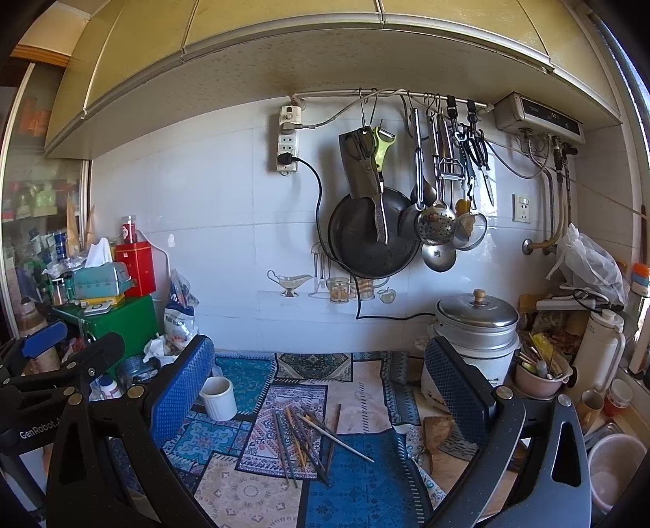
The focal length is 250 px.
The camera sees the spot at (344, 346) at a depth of 29.1 inches.
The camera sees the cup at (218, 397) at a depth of 19.5 inches.
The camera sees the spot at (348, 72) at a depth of 18.2 inches.
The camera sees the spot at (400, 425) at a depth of 19.4 inches.
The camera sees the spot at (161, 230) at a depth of 29.1 inches.
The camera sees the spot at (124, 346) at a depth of 4.7 inches.
